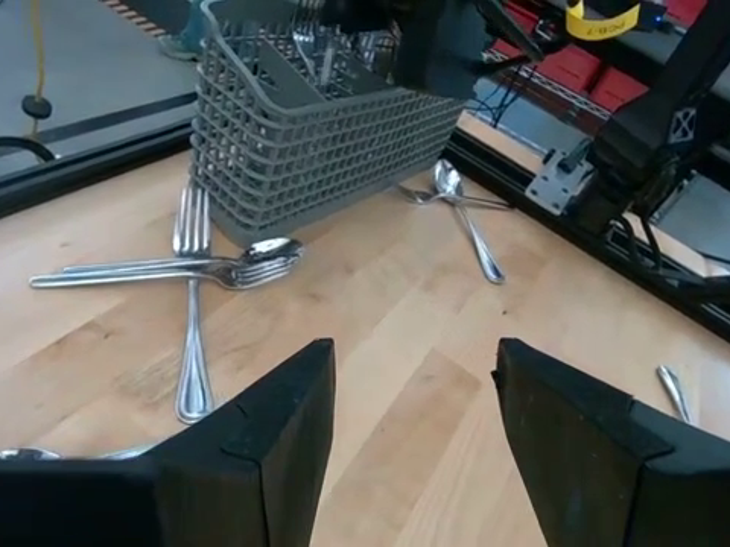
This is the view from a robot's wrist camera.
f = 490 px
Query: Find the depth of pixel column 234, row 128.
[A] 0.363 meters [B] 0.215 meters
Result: A
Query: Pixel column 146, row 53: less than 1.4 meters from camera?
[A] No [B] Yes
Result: A
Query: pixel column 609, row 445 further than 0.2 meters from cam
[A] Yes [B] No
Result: B
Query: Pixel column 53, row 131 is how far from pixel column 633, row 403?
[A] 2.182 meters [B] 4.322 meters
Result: A
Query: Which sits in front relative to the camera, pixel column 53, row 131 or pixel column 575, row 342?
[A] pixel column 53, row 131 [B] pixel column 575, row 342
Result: B
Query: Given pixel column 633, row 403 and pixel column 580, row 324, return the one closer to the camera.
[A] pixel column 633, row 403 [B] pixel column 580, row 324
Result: A
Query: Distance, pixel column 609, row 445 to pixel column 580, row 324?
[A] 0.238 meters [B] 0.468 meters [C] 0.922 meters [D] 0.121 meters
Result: B
